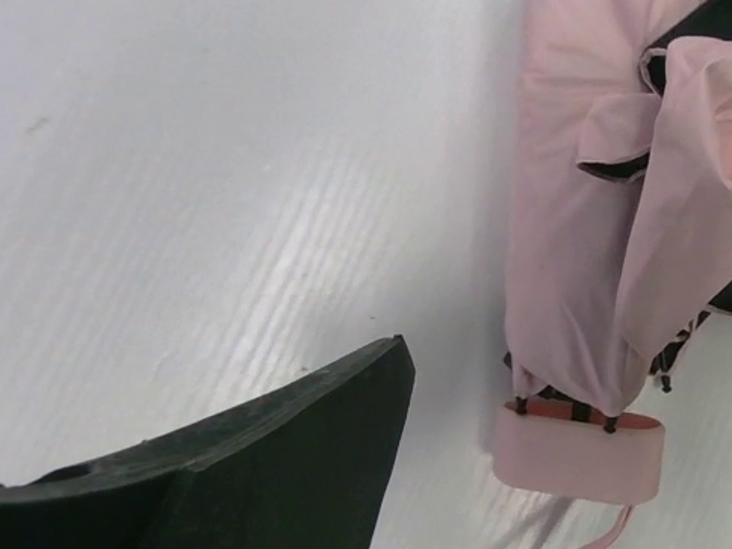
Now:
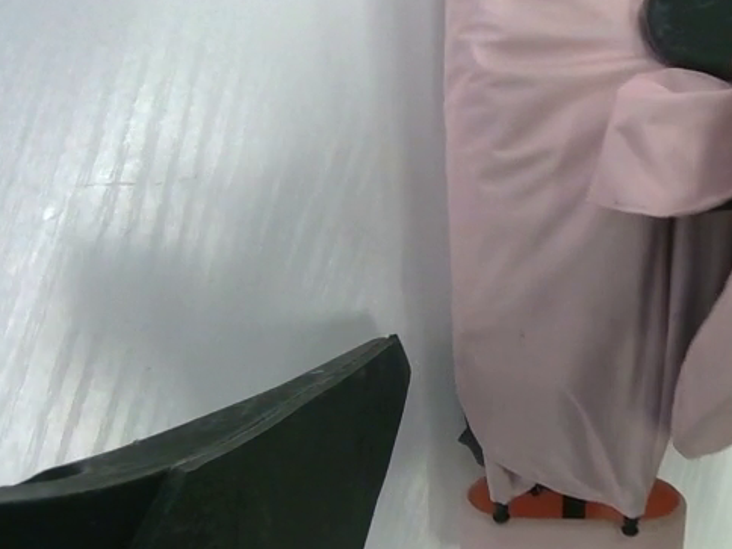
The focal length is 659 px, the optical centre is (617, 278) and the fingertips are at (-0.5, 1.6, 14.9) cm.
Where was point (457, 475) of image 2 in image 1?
[498, 391]
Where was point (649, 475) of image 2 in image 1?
[624, 385]
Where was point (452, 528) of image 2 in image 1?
[491, 439]
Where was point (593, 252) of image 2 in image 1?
[589, 213]
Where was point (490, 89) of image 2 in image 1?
[535, 108]
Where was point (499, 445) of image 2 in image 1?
[522, 351]
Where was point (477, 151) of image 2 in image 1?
[524, 146]
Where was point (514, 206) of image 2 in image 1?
[543, 182]
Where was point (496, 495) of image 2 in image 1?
[518, 391]
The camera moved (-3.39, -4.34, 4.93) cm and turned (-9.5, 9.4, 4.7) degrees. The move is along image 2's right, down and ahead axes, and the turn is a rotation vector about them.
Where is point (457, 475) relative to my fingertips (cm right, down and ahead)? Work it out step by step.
Match in image 1: (498, 391)
Lens distortion: small
Without the rotation = (498, 391) rotated by (9.5, -9.4, -4.7) degrees = (390, 297)
Parallax in y = 297 − 475 = -178 px
Pixels from centre = 297 − 278 = 19 px
Depth = (focal length × move down − pixels from centre × move ahead) / parallax = (659 × (-4.34) − 19 × 4.93) / (-178) = (-2860.06 − 93.67) / (-178) = -2953.73 / (-178) = 16.6 cm
Right of the camera = (x − centre x) × depth / focal length = (457 − 617) × 16.6 / 659 = -4.0 cm
Down from the camera = (y − centre y) × depth / focal length = (475 − 278) × 16.6 / 659 = 5.0 cm
Offset = (right, down, depth) − fingertips = (-4.0, 5.0, 16.6) − (-0.5, 1.6, 14.9) = (-3.5, 3.4, 1.7) cm
Is that point where the fingertips would close? no
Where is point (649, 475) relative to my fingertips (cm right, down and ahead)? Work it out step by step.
Match in image 1: (624, 385)
Lens distortion: small
Without the rotation = (624, 385) rotated by (9.5, -9.4, -4.7) degrees = (520, 279)
Parallax in y = 279 − 475 = -196 px
Pixels from centre = 279 − 278 = 1 px
Depth = (focal length × move down − pixels from centre × move ahead) / parallax = (659 × (-4.34) − 1 × 4.93) / (-196) = (-2860.06 − 4.93) / (-196) = -2864.99 / (-196) = 14.6 cm
Right of the camera = (x − centre x) × depth / focal length = (649 − 617) × 14.6 / 659 = 0.7 cm
Down from the camera = (y − centre y) × depth / focal length = (475 − 278) × 14.6 / 659 = 4.4 cm
Offset = (right, down, depth) − fingertips = (0.7, 4.4, 14.6) − (-0.5, 1.6, 14.9) = (1.2, 2.8, -0.3) cm
Is that point where the fingertips would close? maybe
